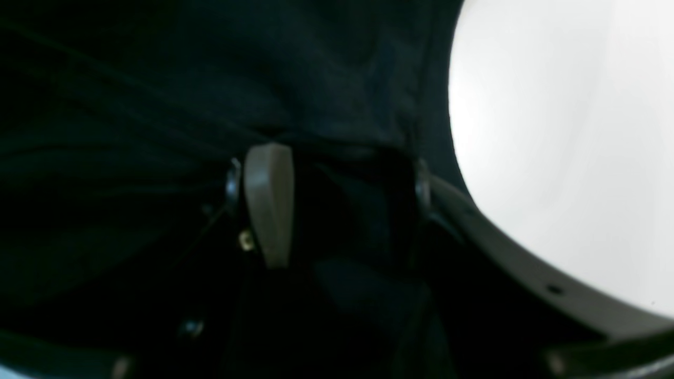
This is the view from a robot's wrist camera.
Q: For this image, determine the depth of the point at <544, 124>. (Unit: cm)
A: 13.4 centimetres
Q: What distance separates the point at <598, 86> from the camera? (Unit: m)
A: 0.138 metres
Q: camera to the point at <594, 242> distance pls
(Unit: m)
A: 0.147 metres
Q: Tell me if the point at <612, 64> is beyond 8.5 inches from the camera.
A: nope
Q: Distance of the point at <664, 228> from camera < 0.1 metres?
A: nope
